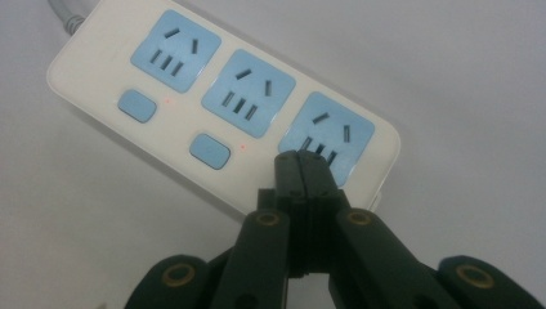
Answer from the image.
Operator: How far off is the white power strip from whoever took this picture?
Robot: 5.1 inches.
